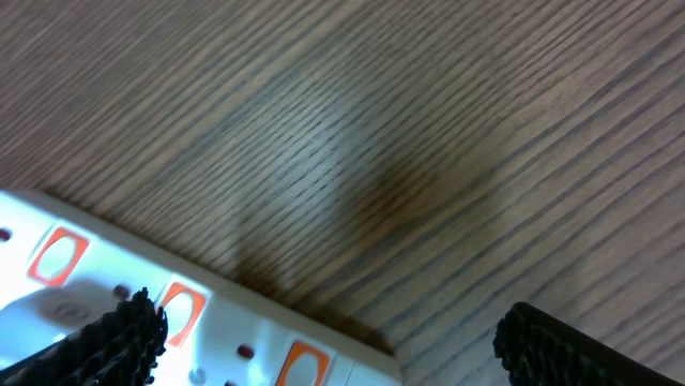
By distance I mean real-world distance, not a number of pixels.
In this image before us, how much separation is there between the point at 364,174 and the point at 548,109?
0.08m

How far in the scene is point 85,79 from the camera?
6.28 inches

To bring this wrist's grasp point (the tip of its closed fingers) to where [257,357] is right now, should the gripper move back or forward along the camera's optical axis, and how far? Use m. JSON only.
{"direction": "forward", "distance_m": 0.037}

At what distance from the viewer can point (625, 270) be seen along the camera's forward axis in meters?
0.14

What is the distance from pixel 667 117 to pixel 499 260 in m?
0.09

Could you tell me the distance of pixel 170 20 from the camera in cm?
15.6

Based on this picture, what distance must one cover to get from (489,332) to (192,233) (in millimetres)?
139

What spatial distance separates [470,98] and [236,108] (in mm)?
102

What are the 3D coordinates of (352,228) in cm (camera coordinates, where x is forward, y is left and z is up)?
(15.2, -0.6, -1.6)

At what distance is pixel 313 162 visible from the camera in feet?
0.50

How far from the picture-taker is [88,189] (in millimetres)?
161

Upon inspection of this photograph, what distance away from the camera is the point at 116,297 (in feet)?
0.44

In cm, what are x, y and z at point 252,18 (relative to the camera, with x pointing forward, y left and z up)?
(15.3, 3.9, 7.7)

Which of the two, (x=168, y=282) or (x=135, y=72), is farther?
(x=135, y=72)

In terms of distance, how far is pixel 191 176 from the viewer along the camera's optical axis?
0.515 feet

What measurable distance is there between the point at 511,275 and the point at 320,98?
0.367 feet

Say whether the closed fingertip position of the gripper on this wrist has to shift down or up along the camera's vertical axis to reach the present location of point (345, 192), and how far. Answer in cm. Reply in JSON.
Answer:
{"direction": "up", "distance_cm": 3.5}

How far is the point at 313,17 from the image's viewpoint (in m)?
0.15

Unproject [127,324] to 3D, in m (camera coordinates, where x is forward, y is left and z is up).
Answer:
(0.078, 0.048, -0.030)

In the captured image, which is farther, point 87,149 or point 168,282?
point 87,149

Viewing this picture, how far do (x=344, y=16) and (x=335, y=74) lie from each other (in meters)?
0.03

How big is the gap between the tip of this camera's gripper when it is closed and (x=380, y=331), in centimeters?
6.6

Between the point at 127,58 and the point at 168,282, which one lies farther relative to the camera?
the point at 127,58

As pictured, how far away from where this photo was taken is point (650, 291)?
0.14 metres

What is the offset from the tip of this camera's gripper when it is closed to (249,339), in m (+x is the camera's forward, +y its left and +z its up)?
(0.039, 0.034, -0.022)
